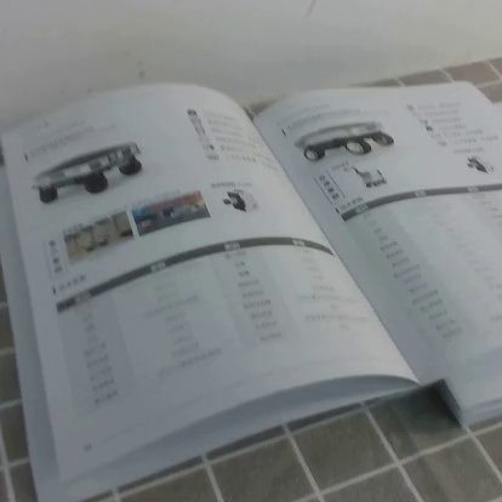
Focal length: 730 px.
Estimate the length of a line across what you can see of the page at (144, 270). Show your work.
Actual size ≈ 18.5 cm
Endpoints: (30, 302), (314, 223)
Apparent size = √((314 - 30)² + (302 - 223)²) = 295 px
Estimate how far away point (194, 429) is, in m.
0.395
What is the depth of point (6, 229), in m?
0.513
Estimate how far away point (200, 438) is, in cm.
39.8
